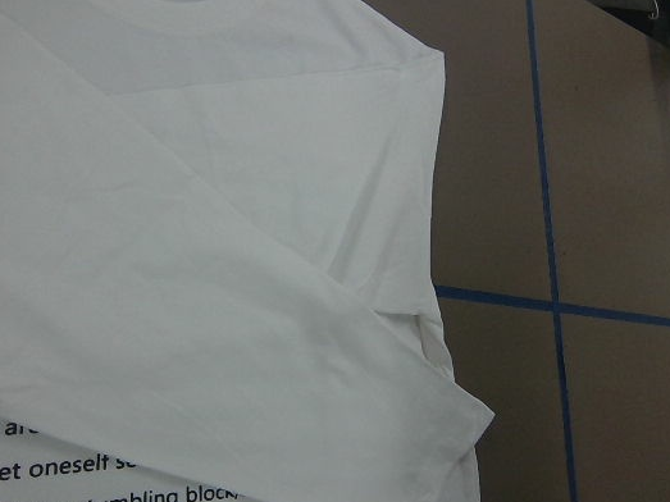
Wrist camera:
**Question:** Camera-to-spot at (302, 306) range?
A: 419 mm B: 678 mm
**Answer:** A

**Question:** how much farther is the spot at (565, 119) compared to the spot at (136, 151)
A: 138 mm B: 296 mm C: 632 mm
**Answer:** B

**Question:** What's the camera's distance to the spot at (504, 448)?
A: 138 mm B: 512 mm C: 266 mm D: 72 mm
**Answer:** B

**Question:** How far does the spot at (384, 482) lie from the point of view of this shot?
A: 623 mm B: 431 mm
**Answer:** B

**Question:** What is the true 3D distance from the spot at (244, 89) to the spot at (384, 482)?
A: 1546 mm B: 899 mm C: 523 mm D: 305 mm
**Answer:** D

